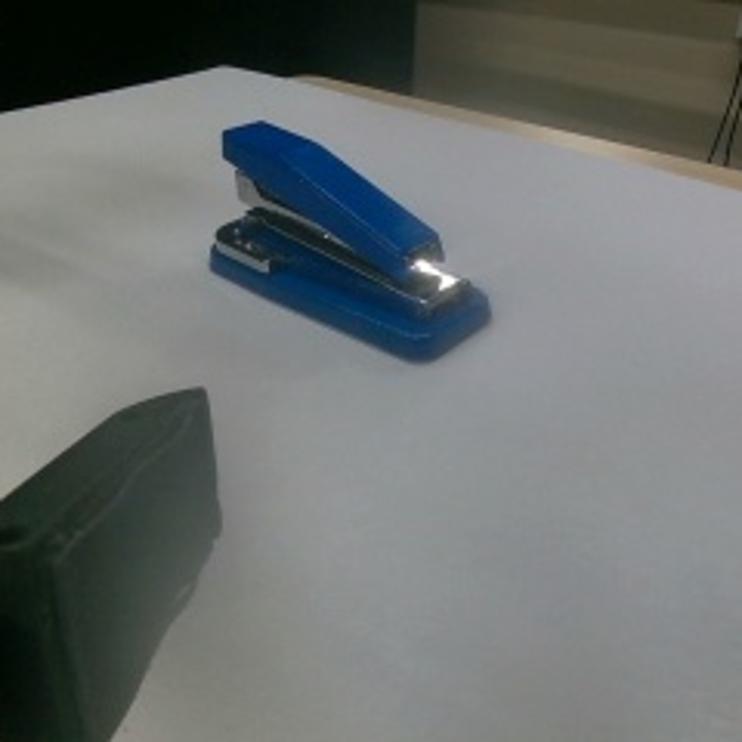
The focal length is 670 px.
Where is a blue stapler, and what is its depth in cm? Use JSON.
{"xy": [332, 251], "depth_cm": 27.8}
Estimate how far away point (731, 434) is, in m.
0.23
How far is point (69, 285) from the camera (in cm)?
29.6
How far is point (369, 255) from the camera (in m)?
0.26
